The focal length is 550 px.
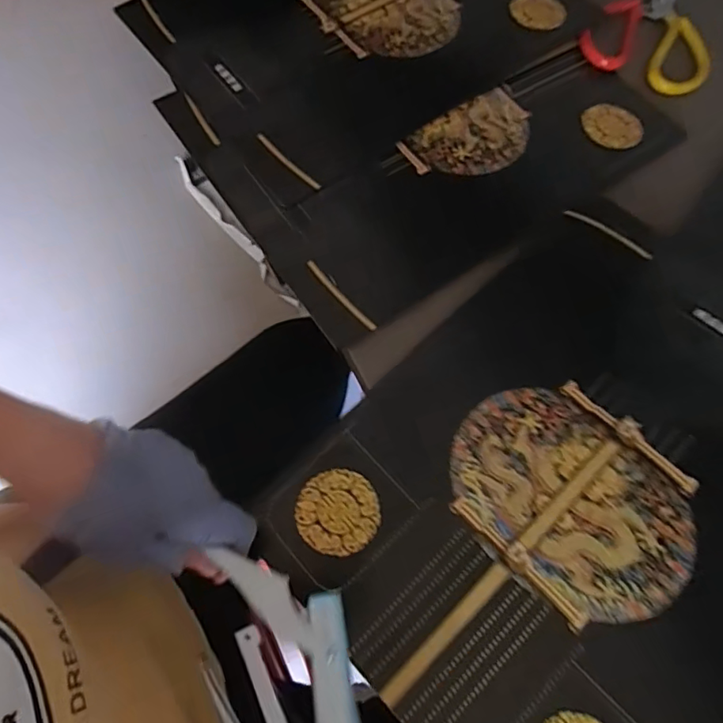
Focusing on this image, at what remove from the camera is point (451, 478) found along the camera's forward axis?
14.70 inches

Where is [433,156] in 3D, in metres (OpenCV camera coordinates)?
(0.061, -0.176, 0.473)

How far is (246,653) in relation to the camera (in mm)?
294

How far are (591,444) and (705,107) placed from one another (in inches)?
14.23

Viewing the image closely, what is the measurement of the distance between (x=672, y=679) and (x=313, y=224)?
38.3cm

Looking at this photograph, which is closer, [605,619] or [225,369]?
[605,619]

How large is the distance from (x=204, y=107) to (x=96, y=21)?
43.97 inches

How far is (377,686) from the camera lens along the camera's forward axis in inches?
12.80

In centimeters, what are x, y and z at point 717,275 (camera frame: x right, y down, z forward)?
(27.7, -6.7, 44.4)

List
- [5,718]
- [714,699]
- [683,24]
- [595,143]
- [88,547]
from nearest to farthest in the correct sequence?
[5,718], [88,547], [714,699], [595,143], [683,24]

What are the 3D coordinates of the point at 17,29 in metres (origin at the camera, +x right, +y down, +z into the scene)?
(-0.866, -0.835, 1.327)

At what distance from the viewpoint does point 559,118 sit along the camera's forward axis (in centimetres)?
50.7

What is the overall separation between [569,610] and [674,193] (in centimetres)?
35.8

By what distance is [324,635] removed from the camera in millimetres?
295

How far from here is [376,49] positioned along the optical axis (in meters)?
0.51

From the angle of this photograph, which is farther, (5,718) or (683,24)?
(683,24)

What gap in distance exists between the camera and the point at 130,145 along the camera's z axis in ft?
4.46

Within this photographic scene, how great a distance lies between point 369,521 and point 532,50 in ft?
1.52

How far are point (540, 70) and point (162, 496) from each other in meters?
0.50

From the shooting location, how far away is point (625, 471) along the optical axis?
377 mm

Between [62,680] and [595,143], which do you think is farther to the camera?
[595,143]

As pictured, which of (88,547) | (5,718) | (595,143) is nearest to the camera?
(5,718)

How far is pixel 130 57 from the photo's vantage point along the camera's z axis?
127.1 cm
